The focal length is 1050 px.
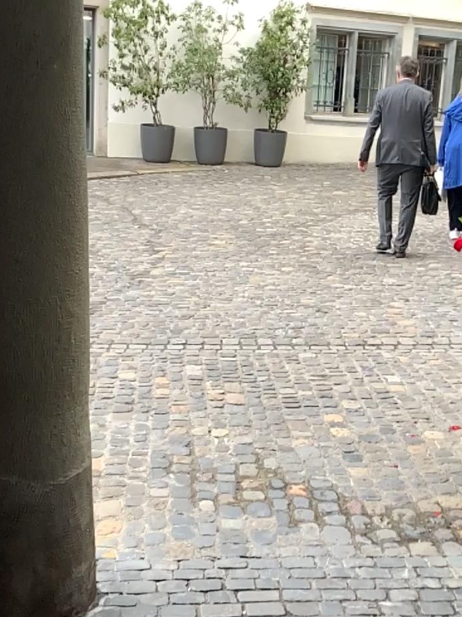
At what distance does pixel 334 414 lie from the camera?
4885 mm

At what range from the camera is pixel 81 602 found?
2.91 metres

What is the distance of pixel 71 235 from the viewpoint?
8.94ft

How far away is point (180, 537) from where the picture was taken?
3.51 meters

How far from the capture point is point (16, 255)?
268 centimetres

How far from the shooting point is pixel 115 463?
4.19 metres

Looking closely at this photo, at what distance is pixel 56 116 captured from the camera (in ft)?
8.71

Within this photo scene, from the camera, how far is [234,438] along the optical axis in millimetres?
4522
